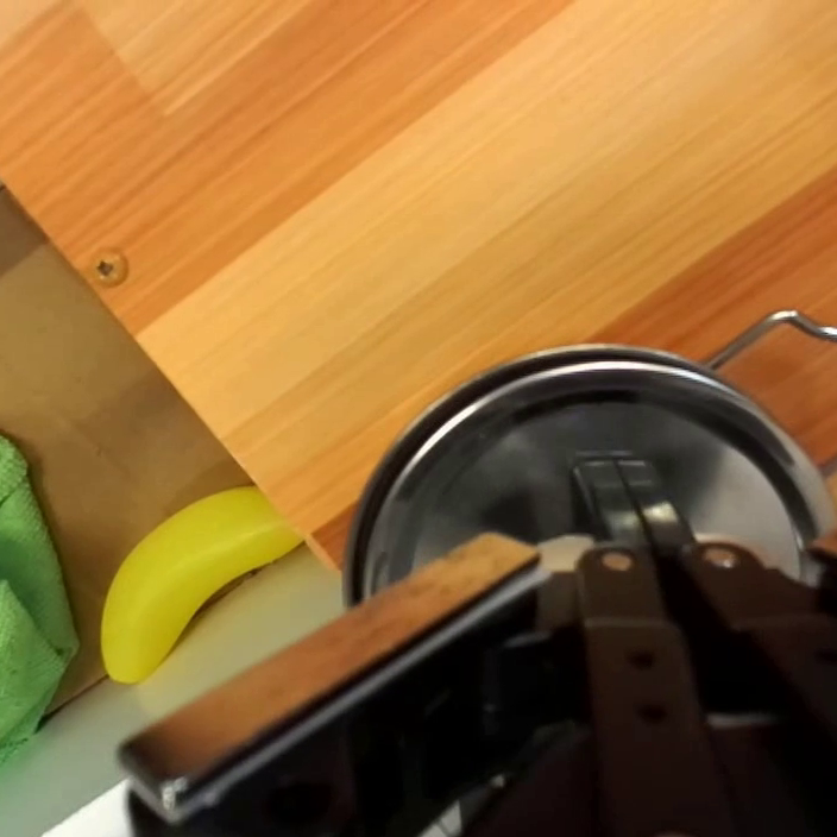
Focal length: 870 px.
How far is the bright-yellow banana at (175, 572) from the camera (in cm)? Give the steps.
Real size ≈ 3.1 cm
Edges: (144, 536), (204, 606)
Size in pixels = √((204 − 144)² + (606 − 536)²) = 92 px
Depth = focal length × real size / size in pixels = 870 × 3.1 / 92 = 29.3 cm
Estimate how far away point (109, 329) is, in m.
0.28
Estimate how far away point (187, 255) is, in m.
0.19
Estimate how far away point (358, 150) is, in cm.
18.4
